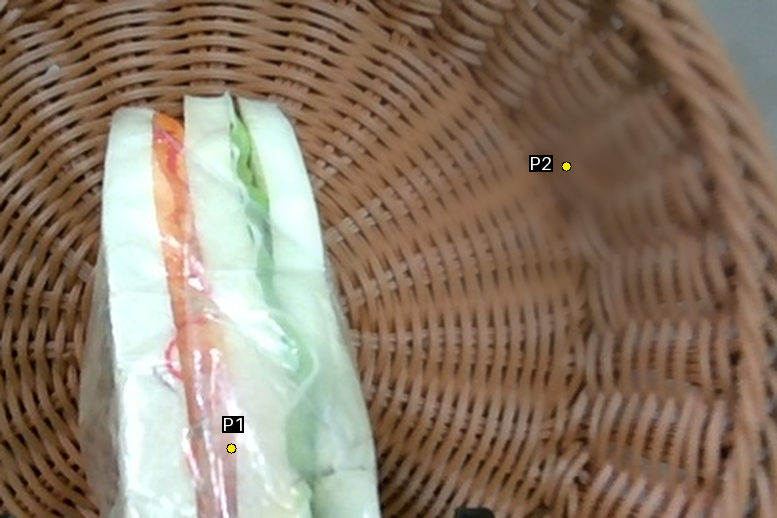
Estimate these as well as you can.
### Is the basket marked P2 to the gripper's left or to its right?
Right

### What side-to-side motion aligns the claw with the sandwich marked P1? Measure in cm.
Right by 0.2 centimeters

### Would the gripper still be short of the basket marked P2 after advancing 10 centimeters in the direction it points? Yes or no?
No

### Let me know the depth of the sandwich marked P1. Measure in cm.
13.1 centimeters

